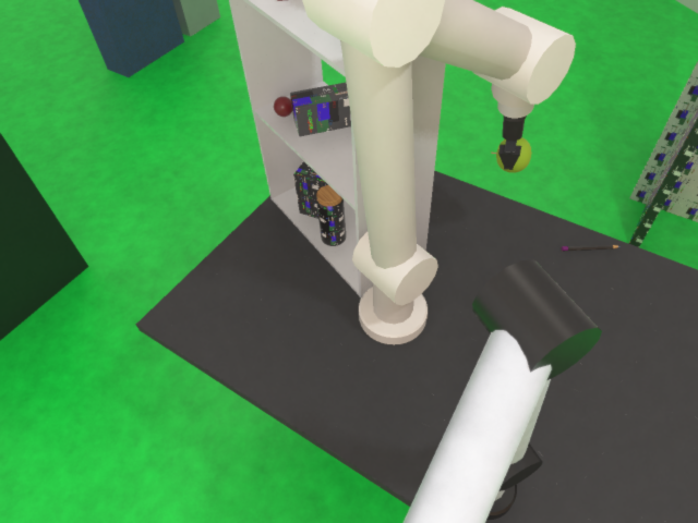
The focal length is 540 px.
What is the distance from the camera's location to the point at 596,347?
1.090 metres

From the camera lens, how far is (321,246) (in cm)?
128.1

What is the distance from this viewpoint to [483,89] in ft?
8.994

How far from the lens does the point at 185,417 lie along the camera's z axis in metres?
1.688

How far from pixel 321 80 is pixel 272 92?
129 millimetres

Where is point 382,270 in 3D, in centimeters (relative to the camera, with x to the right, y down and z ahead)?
(6.0, 1.7, 97.0)

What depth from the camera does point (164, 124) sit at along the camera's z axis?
8.751 feet

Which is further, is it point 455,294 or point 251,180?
point 251,180

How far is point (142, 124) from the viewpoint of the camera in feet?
8.776

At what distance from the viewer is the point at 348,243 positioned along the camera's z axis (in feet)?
4.211

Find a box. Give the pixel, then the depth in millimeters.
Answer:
(321,109), 1082 millimeters

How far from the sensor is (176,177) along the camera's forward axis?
2415 millimetres

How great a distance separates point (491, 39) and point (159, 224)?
180.2cm

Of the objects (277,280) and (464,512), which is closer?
(464,512)

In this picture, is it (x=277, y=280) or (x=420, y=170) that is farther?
(x=277, y=280)

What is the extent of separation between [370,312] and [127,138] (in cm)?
198.3

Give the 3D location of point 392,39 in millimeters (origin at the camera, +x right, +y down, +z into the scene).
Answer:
(46, -238, 578)

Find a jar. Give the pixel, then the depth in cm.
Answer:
(331,216), 119.4 cm

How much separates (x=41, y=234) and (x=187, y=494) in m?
1.017
